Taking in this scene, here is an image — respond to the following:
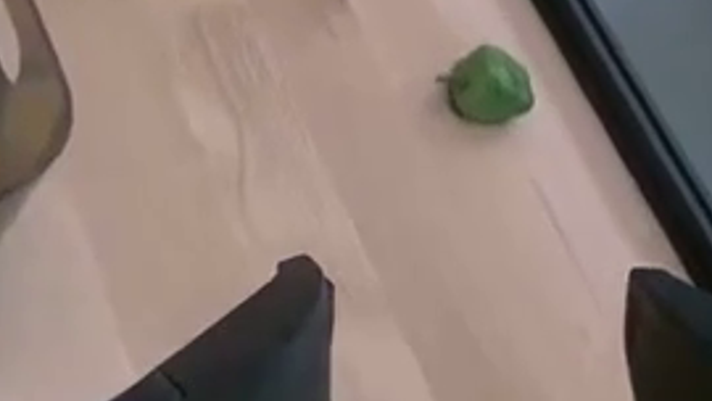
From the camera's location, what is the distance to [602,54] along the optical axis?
41.3cm

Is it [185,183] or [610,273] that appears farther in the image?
[610,273]

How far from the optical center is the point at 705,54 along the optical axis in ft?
6.889

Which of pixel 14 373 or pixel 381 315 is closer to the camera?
pixel 14 373

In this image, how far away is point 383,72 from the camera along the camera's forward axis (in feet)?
1.188

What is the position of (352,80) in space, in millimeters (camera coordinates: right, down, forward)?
(-1, -50, 352)

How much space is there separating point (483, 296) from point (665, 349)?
0.797ft

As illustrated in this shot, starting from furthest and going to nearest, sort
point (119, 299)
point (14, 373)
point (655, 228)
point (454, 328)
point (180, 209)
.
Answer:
point (655, 228)
point (454, 328)
point (180, 209)
point (119, 299)
point (14, 373)

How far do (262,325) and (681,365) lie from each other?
0.141 feet

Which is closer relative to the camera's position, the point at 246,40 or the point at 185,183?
the point at 185,183

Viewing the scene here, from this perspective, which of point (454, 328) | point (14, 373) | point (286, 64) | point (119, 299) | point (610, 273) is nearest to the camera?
point (14, 373)

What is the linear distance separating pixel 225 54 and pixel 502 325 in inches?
5.89

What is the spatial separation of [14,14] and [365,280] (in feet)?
0.500

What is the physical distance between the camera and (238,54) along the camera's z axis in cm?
33.3

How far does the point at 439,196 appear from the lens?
0.345 meters

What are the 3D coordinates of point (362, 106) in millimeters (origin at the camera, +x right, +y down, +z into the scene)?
(3, -39, 348)

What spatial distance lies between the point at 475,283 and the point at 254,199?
9.3cm

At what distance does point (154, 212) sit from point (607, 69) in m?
0.237

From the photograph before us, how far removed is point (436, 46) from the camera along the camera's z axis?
1.260ft

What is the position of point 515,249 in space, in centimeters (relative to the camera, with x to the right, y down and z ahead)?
(6.6, 2.0, 34.9)

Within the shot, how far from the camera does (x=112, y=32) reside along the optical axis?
311 mm

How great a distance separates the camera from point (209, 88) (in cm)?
31.9

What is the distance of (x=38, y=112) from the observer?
8.22 inches
